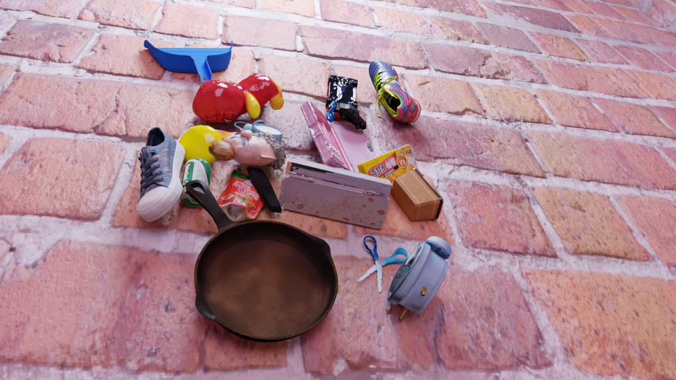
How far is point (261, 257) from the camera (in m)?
0.793
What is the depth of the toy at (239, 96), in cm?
115.1
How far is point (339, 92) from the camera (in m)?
1.267
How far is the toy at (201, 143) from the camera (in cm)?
102.3
